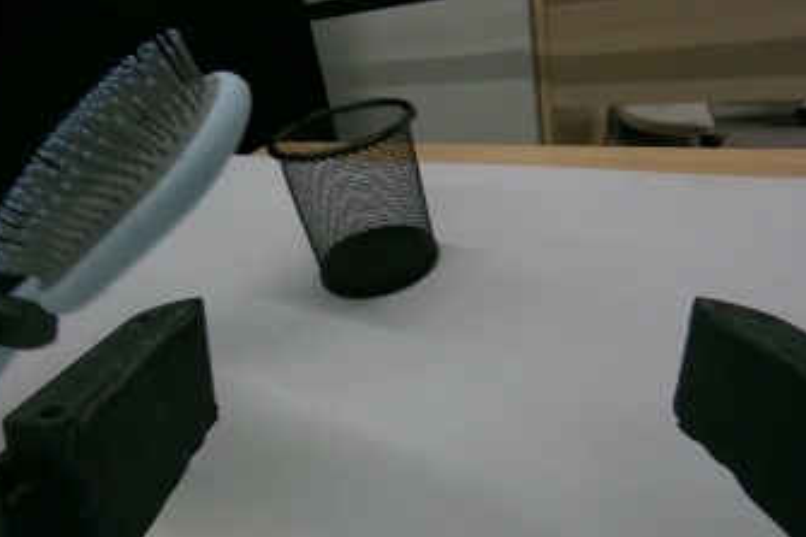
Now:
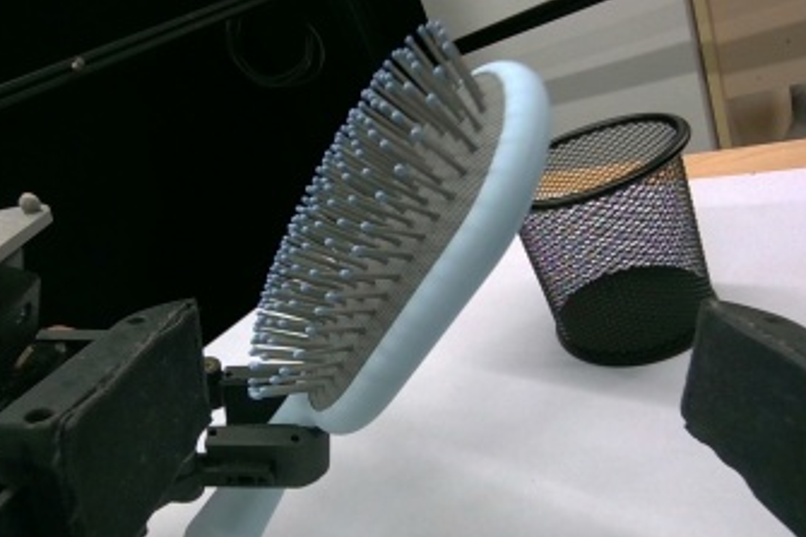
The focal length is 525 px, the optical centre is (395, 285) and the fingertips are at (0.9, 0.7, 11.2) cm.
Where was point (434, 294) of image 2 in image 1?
[146, 215]
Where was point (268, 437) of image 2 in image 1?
out of view
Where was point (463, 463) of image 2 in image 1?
[224, 370]
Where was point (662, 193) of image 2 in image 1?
[392, 161]
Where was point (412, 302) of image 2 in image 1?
[128, 218]
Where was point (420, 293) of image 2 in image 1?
[135, 213]
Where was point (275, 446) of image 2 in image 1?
[4, 312]
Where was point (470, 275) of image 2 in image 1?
[176, 203]
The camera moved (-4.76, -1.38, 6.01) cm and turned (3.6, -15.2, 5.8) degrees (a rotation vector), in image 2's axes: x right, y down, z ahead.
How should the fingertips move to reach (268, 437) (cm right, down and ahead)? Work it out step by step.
Same point in image 1: out of view, so can't triangulate
Depth by eye ≈ 17.0 cm
Right of the camera = (x - centre x) · depth / focal length = (268 - 395) · 17.0 / 525 = -4.1 cm
Down from the camera = (y - centre y) · depth / focal length = (437 - 285) · 17.0 / 525 = 4.9 cm
From the fingertips = (right, down, depth) - fingertips = (-4.1, 4.9, 17.0) - (0.9, 0.7, 11.2) = (-5.0, 4.2, 5.8) cm
Is that point where the fingertips would close? no
